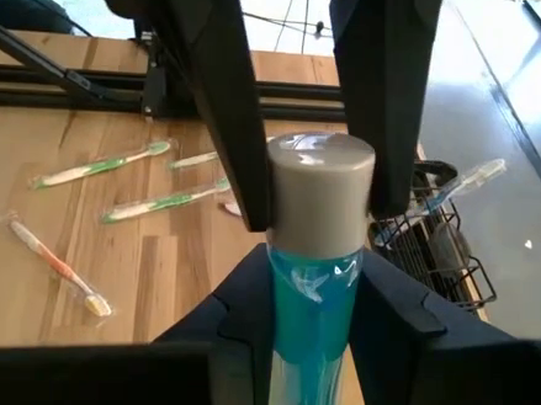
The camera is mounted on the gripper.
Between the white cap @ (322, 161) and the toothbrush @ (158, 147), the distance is 56.2 cm.
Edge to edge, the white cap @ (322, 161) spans 1.8 cm.
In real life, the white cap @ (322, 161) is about 2.7 cm long.
